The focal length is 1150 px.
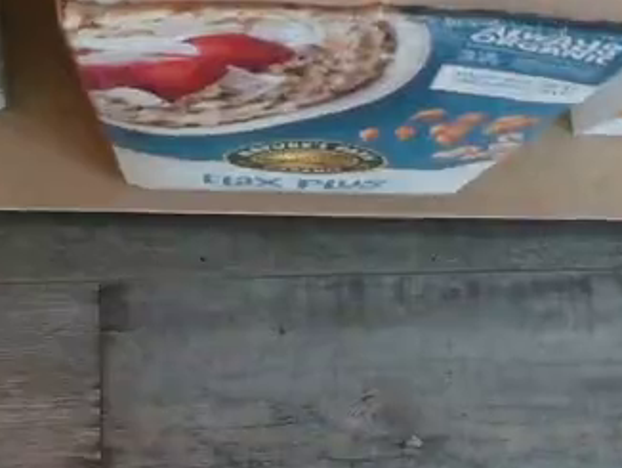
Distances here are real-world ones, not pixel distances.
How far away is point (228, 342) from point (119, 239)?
0.219 feet

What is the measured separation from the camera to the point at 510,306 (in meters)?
0.52

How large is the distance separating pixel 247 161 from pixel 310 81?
7.3 cm

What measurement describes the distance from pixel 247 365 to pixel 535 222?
0.14m

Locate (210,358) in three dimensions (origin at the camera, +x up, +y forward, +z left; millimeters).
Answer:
(-55, 507, 44)

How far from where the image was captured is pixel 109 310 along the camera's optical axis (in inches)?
19.89

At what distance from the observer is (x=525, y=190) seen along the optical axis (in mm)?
447

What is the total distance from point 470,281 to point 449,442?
0.07m

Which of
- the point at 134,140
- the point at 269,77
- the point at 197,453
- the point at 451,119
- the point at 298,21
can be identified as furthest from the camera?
the point at 197,453

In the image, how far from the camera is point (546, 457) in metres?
0.52

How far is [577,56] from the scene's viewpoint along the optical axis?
25.4 centimetres

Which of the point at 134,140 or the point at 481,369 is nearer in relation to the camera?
the point at 134,140

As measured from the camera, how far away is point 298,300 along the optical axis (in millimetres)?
512

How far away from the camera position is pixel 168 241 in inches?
20.08

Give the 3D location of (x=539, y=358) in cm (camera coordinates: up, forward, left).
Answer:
(-5.5, 52.0, -10.0)

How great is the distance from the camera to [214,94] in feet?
0.96

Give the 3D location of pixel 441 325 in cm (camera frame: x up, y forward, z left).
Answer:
(-4.1, 51.7, -5.8)

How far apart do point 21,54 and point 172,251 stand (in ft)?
0.40

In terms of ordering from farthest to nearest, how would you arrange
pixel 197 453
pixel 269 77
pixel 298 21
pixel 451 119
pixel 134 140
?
pixel 197 453 > pixel 134 140 > pixel 451 119 > pixel 269 77 > pixel 298 21

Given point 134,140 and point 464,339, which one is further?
point 464,339

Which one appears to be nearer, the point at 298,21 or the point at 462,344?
the point at 298,21

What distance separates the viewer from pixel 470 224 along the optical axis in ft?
1.72

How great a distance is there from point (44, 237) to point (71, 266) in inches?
0.69
